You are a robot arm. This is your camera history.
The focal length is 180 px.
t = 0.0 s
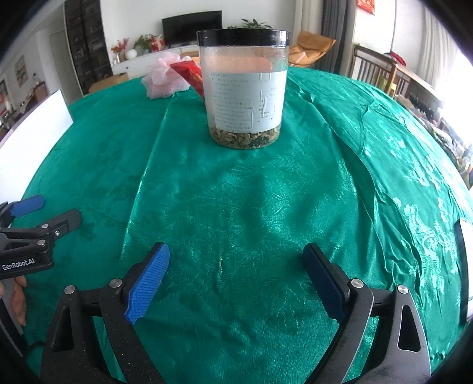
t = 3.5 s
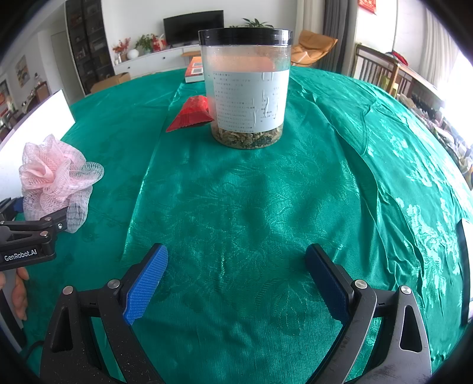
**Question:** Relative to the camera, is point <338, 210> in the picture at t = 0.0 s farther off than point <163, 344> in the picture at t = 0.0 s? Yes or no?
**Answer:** Yes

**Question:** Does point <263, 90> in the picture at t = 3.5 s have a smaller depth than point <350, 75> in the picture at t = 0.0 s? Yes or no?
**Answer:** Yes

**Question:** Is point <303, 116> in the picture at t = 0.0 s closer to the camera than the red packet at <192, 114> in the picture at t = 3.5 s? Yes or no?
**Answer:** No

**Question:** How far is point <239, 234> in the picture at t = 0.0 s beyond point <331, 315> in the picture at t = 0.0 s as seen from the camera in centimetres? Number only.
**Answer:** 6.0

